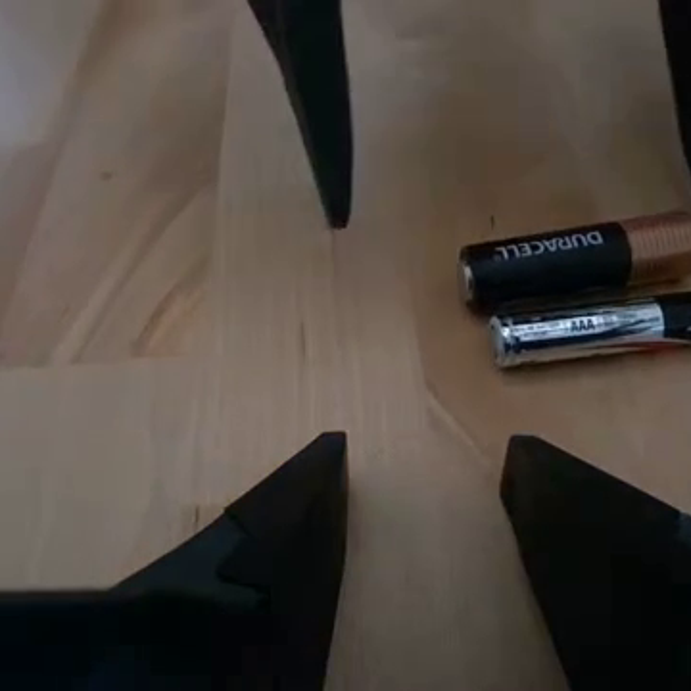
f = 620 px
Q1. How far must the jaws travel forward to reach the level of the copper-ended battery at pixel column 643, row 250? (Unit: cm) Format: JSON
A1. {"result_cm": 2.6}

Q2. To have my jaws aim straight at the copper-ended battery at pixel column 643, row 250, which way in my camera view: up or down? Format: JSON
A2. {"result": "up"}

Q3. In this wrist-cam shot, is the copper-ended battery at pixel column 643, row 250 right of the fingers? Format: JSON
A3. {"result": true}

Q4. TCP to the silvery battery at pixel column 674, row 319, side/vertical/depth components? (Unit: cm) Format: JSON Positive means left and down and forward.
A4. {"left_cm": -4.7, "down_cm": -2.1, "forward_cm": 1.6}

